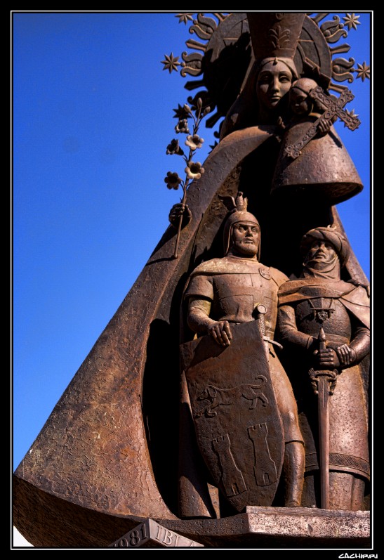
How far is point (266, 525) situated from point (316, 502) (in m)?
0.79

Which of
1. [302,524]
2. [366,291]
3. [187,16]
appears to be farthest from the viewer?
[187,16]

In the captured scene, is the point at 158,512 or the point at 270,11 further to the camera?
the point at 270,11

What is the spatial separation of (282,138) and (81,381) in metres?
3.16

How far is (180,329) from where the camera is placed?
958cm

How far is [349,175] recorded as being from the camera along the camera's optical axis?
33.1 ft

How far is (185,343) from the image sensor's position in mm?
9055

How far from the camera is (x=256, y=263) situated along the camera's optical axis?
9.70 meters

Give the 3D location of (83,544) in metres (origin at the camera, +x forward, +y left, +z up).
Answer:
(9.13, 0.94, -2.28)

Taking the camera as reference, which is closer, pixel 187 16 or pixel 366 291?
pixel 366 291

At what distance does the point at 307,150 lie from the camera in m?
10.2

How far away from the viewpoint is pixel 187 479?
879 cm

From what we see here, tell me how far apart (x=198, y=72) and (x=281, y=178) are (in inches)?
88.4

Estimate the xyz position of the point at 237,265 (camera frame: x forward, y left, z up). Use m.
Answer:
(9.54, -0.41, 0.13)

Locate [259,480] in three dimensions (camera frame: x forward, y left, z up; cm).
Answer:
(837, -53, -159)

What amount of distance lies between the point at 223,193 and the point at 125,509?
134 inches

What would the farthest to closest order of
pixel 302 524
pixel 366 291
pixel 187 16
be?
pixel 187 16 → pixel 366 291 → pixel 302 524

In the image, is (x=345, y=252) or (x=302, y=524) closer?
(x=302, y=524)

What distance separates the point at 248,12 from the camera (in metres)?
10.7

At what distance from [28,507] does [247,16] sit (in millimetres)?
5492

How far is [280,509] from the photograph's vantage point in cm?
831

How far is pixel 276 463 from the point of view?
8.38 meters

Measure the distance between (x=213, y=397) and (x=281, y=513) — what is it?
3.61 ft
